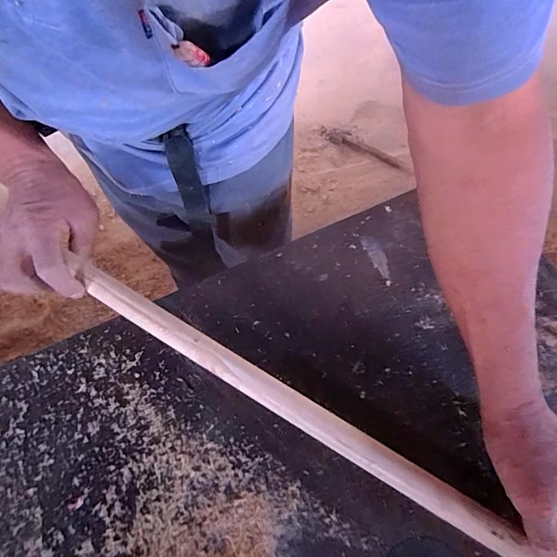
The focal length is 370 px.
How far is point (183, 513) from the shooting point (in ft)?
1.070

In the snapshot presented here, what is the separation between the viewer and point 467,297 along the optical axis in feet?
0.947

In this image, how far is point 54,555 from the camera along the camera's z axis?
1.036ft

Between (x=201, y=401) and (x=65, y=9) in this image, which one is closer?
(x=65, y=9)

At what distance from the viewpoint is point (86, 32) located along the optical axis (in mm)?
214

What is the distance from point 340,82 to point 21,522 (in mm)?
1821

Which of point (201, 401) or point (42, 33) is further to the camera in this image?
point (201, 401)

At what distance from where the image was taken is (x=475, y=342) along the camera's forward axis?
299mm

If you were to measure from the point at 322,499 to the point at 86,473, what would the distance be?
20.7 centimetres

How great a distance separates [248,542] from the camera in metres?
0.318

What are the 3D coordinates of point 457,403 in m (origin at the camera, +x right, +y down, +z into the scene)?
(0.175, 0.120, 0.363)

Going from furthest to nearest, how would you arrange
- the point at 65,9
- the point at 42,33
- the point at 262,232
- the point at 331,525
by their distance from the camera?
the point at 262,232
the point at 331,525
the point at 42,33
the point at 65,9

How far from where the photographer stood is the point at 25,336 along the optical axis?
117.6 centimetres

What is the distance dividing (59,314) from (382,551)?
117.8cm

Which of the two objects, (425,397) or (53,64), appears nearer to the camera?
(53,64)

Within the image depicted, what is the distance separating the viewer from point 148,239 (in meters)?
0.817

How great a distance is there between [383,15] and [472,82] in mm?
65

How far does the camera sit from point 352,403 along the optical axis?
0.359 meters

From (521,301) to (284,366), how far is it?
213 millimetres

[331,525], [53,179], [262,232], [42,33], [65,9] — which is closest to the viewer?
[65,9]

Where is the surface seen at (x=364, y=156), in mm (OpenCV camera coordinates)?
(365, -517, 1511)

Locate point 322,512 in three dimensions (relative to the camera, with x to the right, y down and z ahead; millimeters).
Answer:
(38, 199, 327)

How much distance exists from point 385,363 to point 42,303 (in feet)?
3.913
